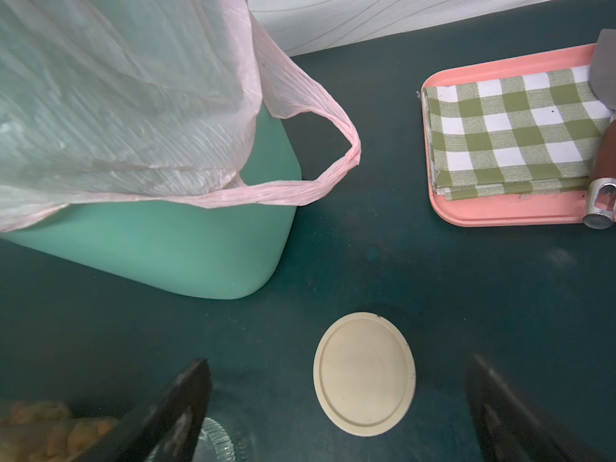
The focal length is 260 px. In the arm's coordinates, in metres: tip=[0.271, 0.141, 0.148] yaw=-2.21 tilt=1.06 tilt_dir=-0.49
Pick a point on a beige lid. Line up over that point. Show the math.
Beige lid: at (364, 375)
Going straight down, the gripper lands at: (378, 389)
Error right in the picture ≈ -0.010 m
Error up in the picture ≈ 0.009 m
Picture right, in the arm's axes = (cos(yaw), sin(yaw)) = (cos(-2.21), sin(-2.21)) = (-0.597, -0.803)
Picture up, in the arm's axes = (-sin(yaw), cos(yaw)) = (0.803, -0.597)
Move = error right · picture right + error up · picture up = -0.010 · (-0.597, -0.803) + 0.009 · (0.803, -0.597) = (0.013, 0.003) m
Target = tip + move = (0.271, 0.141) + (0.013, 0.003) = (0.284, 0.144) m
Distance to move = √(0.013² + 0.003²) = 0.013 m
Already lined up (within 0.02 m)? 0.013 < 0.02, so yes
